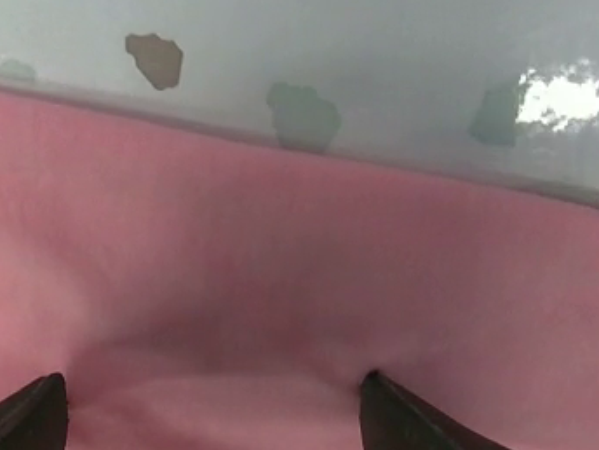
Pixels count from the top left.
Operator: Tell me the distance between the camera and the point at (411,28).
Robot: 12 cm.
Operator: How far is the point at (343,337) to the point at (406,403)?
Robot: 2 cm.
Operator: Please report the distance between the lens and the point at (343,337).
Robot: 14 cm.
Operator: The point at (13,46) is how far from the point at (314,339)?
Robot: 8 cm.
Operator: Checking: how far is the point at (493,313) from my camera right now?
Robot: 14 cm.
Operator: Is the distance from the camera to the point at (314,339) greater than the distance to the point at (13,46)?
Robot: Yes.
